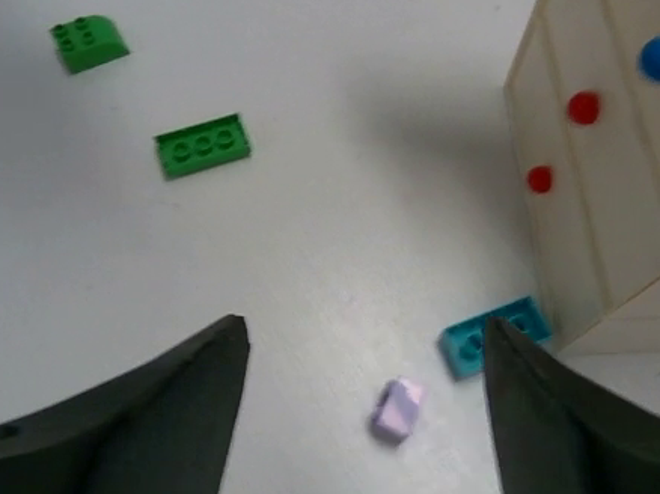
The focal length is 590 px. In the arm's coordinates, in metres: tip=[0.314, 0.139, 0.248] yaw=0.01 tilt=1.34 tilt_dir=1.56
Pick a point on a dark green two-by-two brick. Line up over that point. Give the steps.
Dark green two-by-two brick: at (210, 143)
Spot straight below the gripper: (339, 458)
Offset right in the image ≈ -0.104 m
Offset up in the image ≈ 0.213 m
Image right, in the arm's axes = (cos(yaw), sin(yaw)) = (cos(0.01), sin(0.01)) = (1.000, 0.010)
Image up, in the arm's axes = (-sin(yaw), cos(yaw)) = (-0.010, 1.000)
Move = offset right × image right + offset up × image up = -0.104 × (1.000, 0.010) + 0.213 × (-0.010, 1.000) = (-0.106, 0.212) m
Target = tip + move = (0.314, 0.139) + (-0.106, 0.212) = (0.208, 0.351) m
Length of the move = √((-0.106)² + 0.212²) = 0.237 m
Lined up before moving (within 0.02 m)? 0.237 ≥ 0.02, so no
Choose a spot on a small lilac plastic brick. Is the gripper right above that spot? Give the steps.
Small lilac plastic brick: at (397, 410)
Spot straight below the gripper: (339, 458)
Offset right in the image ≈ 0.031 m
Offset up in the image ≈ 0.024 m
Image right, in the arm's axes = (cos(yaw), sin(yaw)) = (cos(0.01), sin(0.01)) = (1.000, 0.010)
Image up, in the arm's axes = (-sin(yaw), cos(yaw)) = (-0.010, 1.000)
Move = offset right × image right + offset up × image up = 0.031 × (1.000, 0.010) + 0.024 × (-0.010, 1.000) = (0.031, 0.024) m
Target = tip + move = (0.314, 0.139) + (0.031, 0.024) = (0.345, 0.163) m
Length of the move = √(0.031² + 0.024²) = 0.039 m
Lined up (within 0.02 m)? 0.039 ≥ 0.02, so no
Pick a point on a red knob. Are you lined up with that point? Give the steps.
Red knob: at (585, 104)
Spot straight below the gripper: (339, 458)
Offset right in the image ≈ 0.122 m
Offset up in the image ≈ 0.171 m
Image right, in the arm's axes = (cos(yaw), sin(yaw)) = (cos(0.01), sin(0.01)) = (1.000, 0.010)
Image up, in the arm's axes = (-sin(yaw), cos(yaw)) = (-0.010, 1.000)
Move = offset right × image right + offset up × image up = 0.122 × (1.000, 0.010) + 0.171 × (-0.010, 1.000) = (0.120, 0.172) m
Target = tip + move = (0.314, 0.139) + (0.120, 0.172) = (0.434, 0.311) m
Length of the move = √(0.120² + 0.172²) = 0.210 m
Lined up (within 0.02 m)? 0.210 ≥ 0.02, so no
